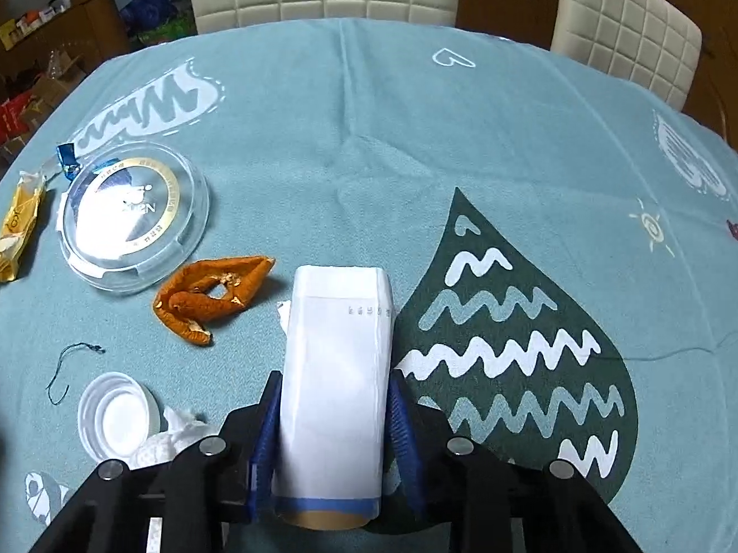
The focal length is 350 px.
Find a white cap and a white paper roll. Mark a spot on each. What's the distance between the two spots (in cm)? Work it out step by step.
White cap: at (116, 423), depth ≈ 12.0 cm
White paper roll: at (336, 378), depth ≈ 10.3 cm
Gap across the image ≈ 10.0 cm
Depth gap = 12.0 − 10.3 = 1.7 cm
Total distance = √(gap across the image² + depth gap²) = √(10.0² + 1.7²) = 10.1 cm
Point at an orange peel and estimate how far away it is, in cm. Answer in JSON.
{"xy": [213, 300], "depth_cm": 13.5}
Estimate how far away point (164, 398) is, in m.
0.13
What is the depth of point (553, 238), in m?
0.16
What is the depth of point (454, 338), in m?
0.14
